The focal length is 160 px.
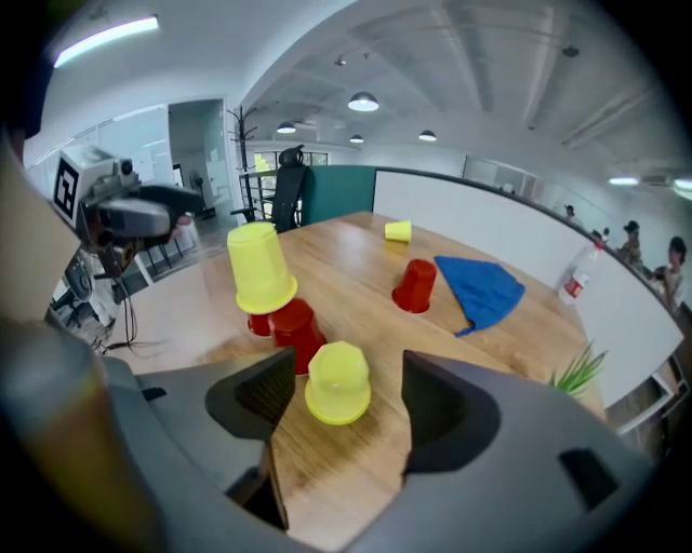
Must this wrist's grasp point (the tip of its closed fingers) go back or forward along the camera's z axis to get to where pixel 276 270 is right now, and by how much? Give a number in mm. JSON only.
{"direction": "forward", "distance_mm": 46}

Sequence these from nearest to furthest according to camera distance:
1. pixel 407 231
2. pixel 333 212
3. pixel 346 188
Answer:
pixel 407 231, pixel 346 188, pixel 333 212

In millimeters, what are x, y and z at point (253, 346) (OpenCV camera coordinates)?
(-136, 104, 201)

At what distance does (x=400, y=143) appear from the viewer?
4.406 meters

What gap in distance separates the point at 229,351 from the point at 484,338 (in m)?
0.406

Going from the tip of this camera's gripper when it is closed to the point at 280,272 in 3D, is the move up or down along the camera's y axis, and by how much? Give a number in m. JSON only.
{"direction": "up", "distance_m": 0.054}

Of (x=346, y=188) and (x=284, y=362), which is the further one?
(x=346, y=188)

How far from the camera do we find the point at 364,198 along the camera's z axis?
0.806 metres

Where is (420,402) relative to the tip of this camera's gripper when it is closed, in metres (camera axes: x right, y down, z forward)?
(0.042, 0.011, -0.042)

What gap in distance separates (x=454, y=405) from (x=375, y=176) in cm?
82.9

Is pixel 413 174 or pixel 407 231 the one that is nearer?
pixel 407 231

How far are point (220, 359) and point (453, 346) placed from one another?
34.4cm

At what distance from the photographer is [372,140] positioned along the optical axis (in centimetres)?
477.6

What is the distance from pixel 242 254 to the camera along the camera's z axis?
13.0 centimetres

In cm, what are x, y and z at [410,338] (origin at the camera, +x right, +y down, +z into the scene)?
(9.3, 10.0, 22.9)

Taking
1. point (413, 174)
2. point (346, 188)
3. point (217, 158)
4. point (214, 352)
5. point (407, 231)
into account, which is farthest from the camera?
point (217, 158)

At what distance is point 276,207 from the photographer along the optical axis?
1.292 m

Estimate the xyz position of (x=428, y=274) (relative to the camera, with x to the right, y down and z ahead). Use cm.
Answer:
(12.3, 0.2, 23.7)

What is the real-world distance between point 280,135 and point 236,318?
5.980 metres

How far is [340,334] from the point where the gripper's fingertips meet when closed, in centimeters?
13.1

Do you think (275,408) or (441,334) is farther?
(441,334)

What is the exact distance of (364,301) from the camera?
29.0 cm

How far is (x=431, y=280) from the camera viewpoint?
24.2 centimetres

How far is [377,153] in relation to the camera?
4970mm

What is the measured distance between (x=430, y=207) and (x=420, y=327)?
1.736ft

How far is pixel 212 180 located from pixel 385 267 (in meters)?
3.945

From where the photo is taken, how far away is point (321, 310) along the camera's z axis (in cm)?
26.7
